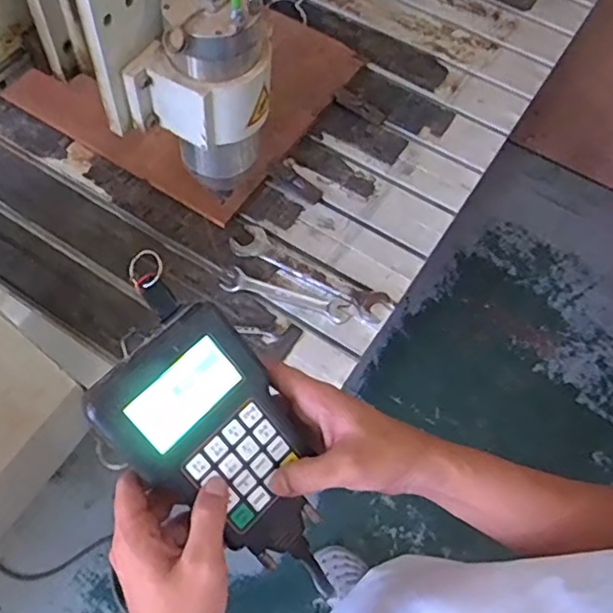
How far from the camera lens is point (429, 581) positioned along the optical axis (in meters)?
0.439

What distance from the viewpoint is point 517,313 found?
5.896 feet

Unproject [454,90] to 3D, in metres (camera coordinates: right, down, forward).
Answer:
(0.263, -0.387, 1.129)

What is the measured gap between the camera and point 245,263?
0.915 meters

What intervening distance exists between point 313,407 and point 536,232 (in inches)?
65.53

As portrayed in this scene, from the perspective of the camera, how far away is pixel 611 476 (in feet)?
5.287

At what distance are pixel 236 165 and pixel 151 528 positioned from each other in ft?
1.686

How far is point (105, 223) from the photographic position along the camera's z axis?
934 mm

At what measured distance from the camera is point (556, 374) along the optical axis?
1717mm

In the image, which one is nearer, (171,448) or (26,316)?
(171,448)

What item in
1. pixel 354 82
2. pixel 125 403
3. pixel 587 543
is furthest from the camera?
pixel 354 82

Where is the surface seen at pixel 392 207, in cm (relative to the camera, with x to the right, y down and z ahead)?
(13.5, -15.8, 99.7)

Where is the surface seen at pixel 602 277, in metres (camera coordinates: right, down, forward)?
(0.857, -0.083, 1.867)

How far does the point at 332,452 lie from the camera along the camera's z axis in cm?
40.4

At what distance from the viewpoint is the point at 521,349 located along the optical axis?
1.748 metres

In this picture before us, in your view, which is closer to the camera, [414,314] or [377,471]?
[377,471]

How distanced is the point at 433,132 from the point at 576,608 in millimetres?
883

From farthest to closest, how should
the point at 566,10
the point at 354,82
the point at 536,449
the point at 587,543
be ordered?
the point at 536,449 → the point at 566,10 → the point at 354,82 → the point at 587,543

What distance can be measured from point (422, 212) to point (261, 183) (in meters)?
0.261

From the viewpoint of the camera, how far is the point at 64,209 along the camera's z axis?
0.944 m

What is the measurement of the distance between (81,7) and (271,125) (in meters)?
0.493

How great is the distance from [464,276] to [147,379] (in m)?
1.553

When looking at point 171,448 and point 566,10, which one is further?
point 566,10
